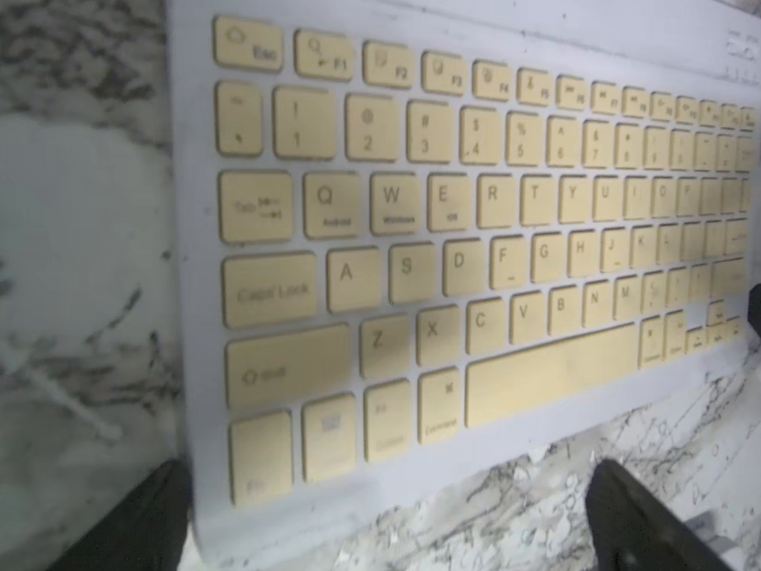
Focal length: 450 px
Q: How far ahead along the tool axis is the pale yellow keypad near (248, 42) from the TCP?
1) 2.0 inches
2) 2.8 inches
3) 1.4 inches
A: 3
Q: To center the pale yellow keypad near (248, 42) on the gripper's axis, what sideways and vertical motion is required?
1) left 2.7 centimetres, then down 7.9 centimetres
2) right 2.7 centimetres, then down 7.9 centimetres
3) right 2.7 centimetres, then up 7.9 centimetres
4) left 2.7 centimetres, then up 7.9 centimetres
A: 4
